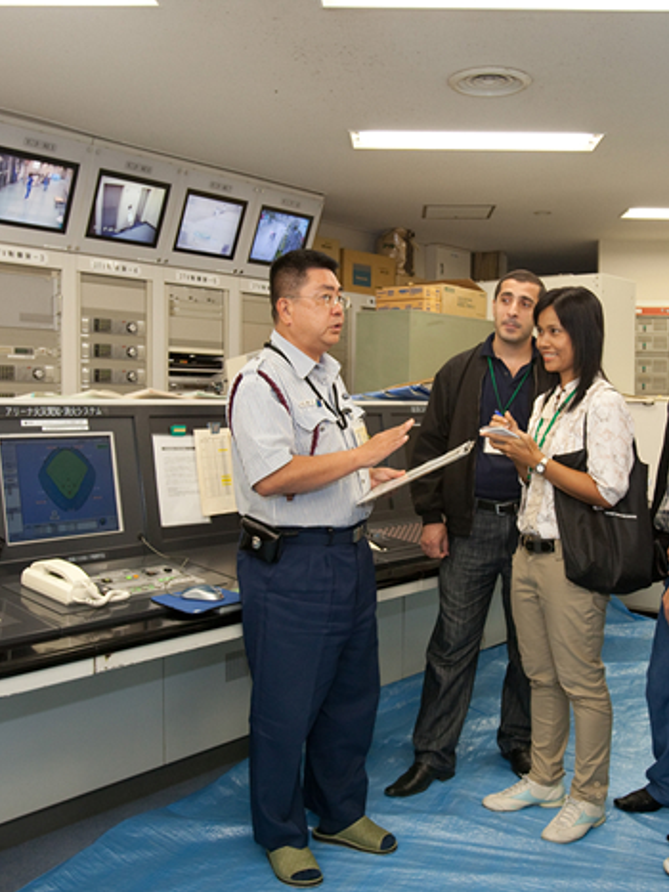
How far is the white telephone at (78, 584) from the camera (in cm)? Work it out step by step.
Edges: (35, 561), (121, 600)
True span parallel to the image plane ≈ 23.8 cm
Span in pixels = √((121 - 35)² + (600 - 561)²) = 94 px
Focal length ≈ 820 px
Distance = focal length · true span / span in pixels = 820 · 23.8 / 94 = 207.6 cm
